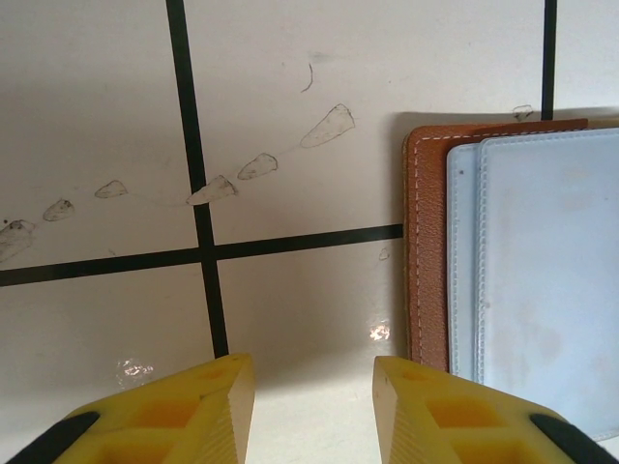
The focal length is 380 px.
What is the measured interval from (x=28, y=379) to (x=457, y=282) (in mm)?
115

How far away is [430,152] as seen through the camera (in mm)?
98

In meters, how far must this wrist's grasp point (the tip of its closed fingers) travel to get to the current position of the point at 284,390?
0.021

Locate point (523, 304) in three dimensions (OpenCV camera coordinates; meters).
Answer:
(0.062, 0.020, 0.109)

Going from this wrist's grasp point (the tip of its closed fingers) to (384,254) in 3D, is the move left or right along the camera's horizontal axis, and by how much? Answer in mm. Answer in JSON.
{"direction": "right", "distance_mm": 20}

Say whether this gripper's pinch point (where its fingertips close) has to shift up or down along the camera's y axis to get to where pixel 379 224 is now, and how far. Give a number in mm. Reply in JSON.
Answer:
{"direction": "up", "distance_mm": 37}

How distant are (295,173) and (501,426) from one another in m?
0.070

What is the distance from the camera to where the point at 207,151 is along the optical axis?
0.311 ft

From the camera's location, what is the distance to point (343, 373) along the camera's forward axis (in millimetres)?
112

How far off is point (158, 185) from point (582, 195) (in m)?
0.114

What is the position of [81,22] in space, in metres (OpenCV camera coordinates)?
(-0.051, -0.048, 0.085)

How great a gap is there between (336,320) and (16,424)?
0.287 ft

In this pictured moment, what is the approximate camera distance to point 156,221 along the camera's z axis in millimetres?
95

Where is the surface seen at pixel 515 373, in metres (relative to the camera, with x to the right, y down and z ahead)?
(0.062, 0.041, 0.113)

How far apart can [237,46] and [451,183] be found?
6.3 cm

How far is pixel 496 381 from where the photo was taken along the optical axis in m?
0.112

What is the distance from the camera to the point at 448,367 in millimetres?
111

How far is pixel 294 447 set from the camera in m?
0.114

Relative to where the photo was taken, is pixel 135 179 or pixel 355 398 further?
pixel 355 398

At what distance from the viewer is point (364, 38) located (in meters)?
0.097

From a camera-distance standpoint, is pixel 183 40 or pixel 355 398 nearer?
pixel 183 40

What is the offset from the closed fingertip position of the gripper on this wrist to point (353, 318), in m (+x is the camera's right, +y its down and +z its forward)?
(0.012, -0.010, 0.016)

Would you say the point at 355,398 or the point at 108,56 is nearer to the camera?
the point at 108,56

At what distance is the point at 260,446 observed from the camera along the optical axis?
0.367 ft
